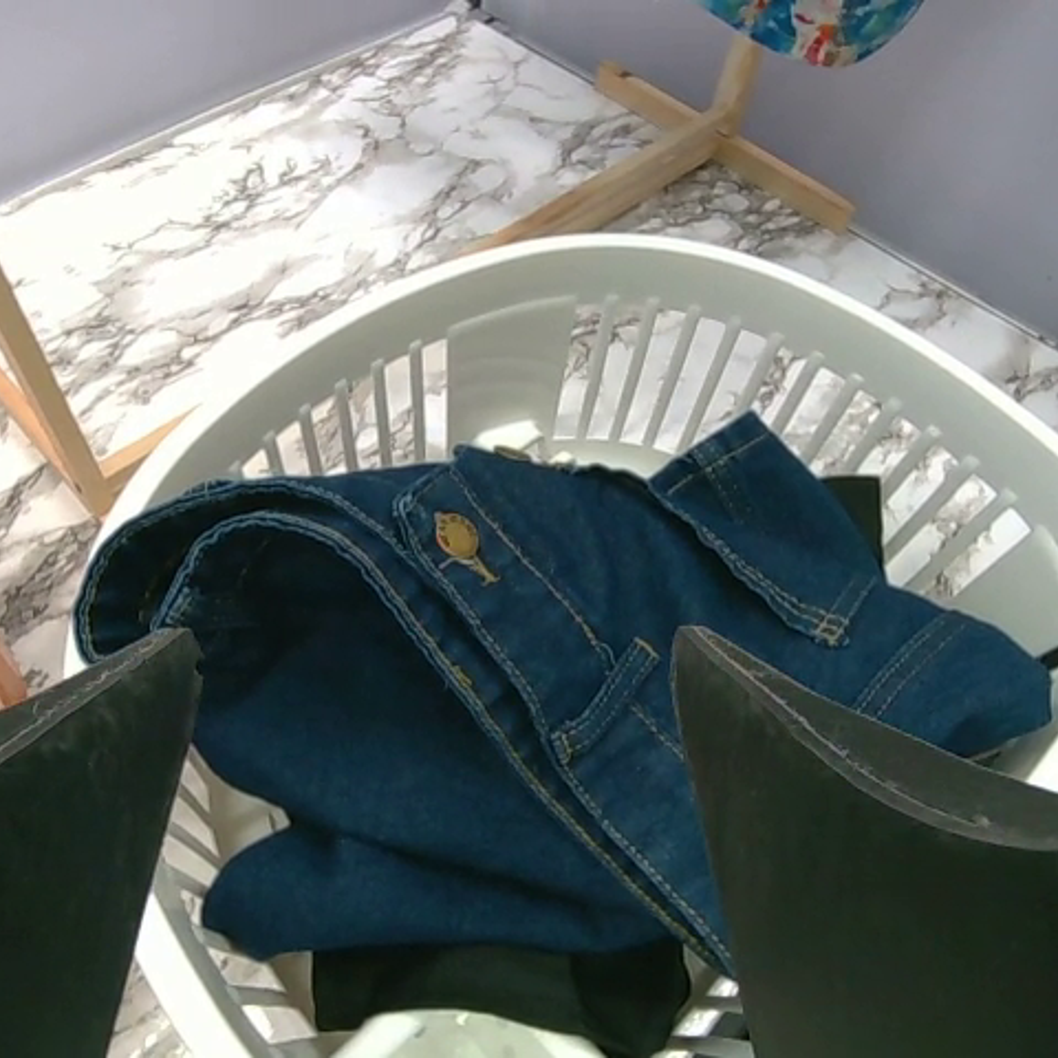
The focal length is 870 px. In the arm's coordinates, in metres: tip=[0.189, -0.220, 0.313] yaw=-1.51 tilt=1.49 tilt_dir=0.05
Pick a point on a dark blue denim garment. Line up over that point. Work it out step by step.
Dark blue denim garment: pixel (470, 832)
Spot straight below the gripper: (412, 895)
Offset right in the image ≈ 0.019 m
Offset up in the image ≈ 0.019 m
Image right, in the arm's axes = (cos(yaw), sin(yaw)) = (cos(-1.51), sin(-1.51)) = (0.061, -0.998)
Image up, in the arm's axes = (-sin(yaw), cos(yaw)) = (0.998, 0.061)
Move = offset right * image right + offset up * image up = 0.019 * (0.061, -0.998) + 0.019 * (0.998, 0.061) = (0.020, -0.018) m
Target = tip + move = (0.189, -0.220) + (0.020, -0.018) = (0.209, -0.238) m
Length of the move = sqrt(0.020^2 + (-0.018)^2) = 0.027 m
Lined up before the move (within 0.02 m)? 0.027 >= 0.02, so no
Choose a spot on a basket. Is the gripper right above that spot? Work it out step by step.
Basket: pixel (607, 351)
Spot straight below the gripper: (412, 895)
Offset right in the image ≈ 0.097 m
Offset up in the image ≈ 0.282 m
Image right, in the arm's axes = (cos(yaw), sin(yaw)) = (cos(-1.51), sin(-1.51)) = (0.061, -0.998)
Image up, in the arm's axes = (-sin(yaw), cos(yaw)) = (0.998, 0.061)
Move = offset right * image right + offset up * image up = 0.097 * (0.061, -0.998) + 0.282 * (0.998, 0.061) = (0.287, -0.080) m
Target = tip + move = (0.189, -0.220) + (0.287, -0.080) = (0.476, -0.300) m
Length of the move = sqrt(0.287^2 + (-0.080)^2) = 0.298 m
Lined up (within 0.02 m)? 0.298 >= 0.02, so no
